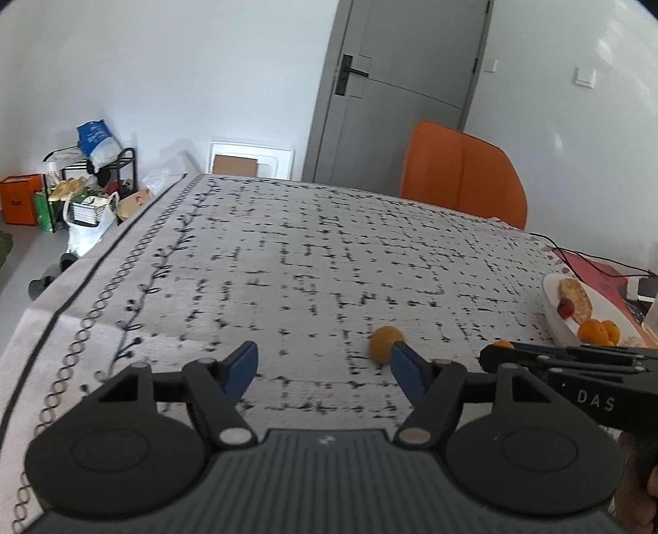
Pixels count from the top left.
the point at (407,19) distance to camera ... 118.5 cm
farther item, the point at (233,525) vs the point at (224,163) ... the point at (224,163)
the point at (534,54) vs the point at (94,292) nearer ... the point at (94,292)
